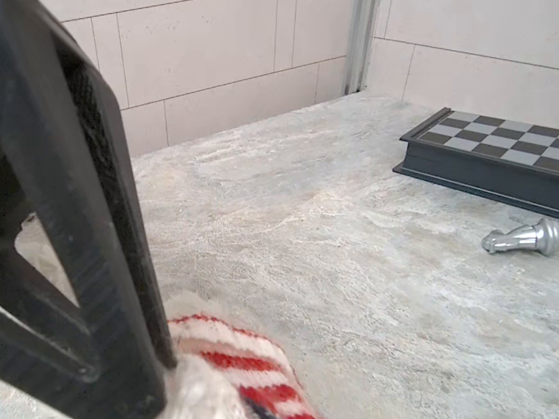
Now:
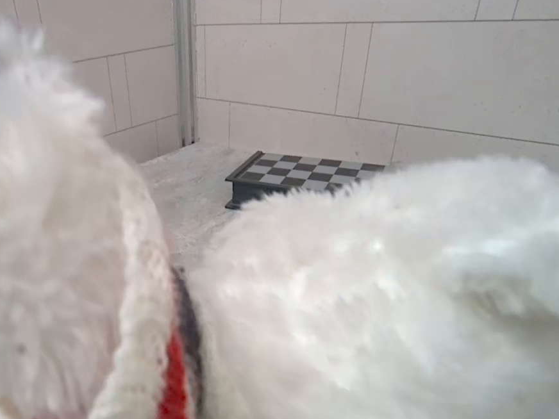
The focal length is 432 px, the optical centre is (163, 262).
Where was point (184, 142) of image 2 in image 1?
[348, 90]
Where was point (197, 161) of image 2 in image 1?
[362, 112]
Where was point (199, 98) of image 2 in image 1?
[375, 39]
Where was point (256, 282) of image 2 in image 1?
moved
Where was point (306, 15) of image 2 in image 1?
out of view
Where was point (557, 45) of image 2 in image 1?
out of view
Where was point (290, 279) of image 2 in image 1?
moved
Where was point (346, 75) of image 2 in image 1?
out of view
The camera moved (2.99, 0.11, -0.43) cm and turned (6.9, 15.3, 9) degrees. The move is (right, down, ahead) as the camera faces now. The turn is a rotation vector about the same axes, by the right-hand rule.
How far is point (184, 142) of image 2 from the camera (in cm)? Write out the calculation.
Match in image 1: (348, 90)
Lens distortion: small, but non-square pixels can throw off triangulation
Estimated depth ≈ 91.5 cm
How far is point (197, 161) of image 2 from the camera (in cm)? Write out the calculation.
Match in image 1: (362, 112)
Lens distortion: small, but non-square pixels can throw off triangulation
Estimated depth ≈ 76.3 cm
